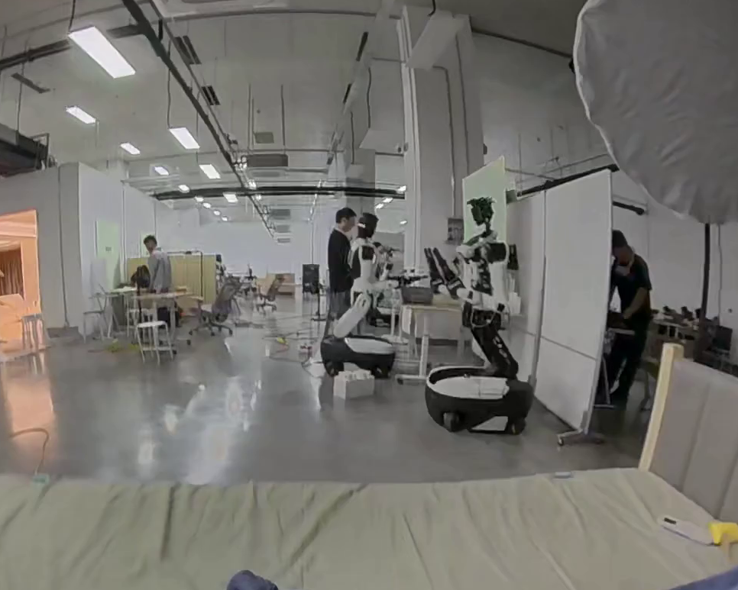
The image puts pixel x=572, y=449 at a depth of 2.6 m.
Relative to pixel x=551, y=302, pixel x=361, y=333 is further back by 1.0 m.
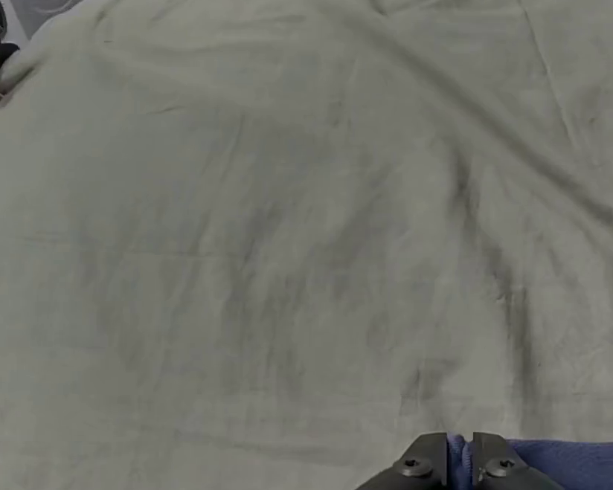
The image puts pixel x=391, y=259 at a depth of 0.2 m.
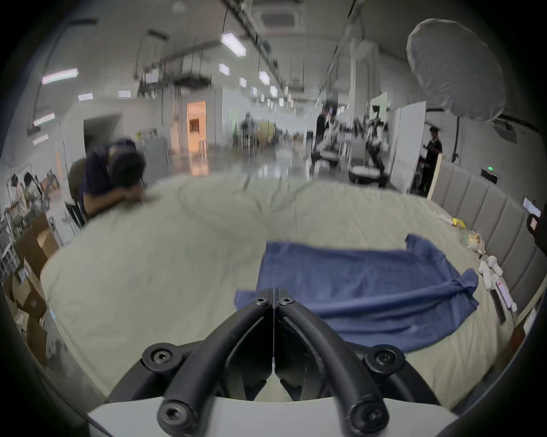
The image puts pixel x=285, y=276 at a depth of 0.3 m.
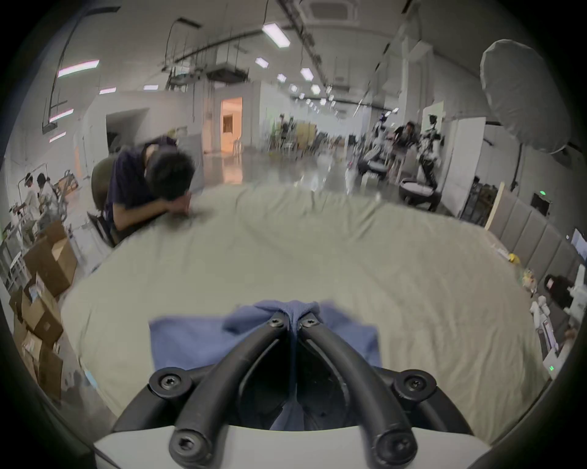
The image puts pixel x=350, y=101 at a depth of 5.1 m.
